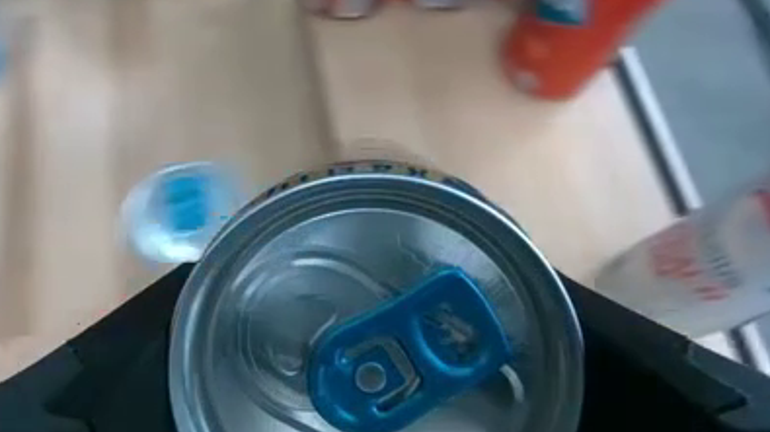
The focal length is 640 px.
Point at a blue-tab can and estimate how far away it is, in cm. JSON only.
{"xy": [377, 339], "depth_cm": 7.9}
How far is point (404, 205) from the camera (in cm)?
7.9
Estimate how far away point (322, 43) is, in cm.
41.7
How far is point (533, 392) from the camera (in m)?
0.080
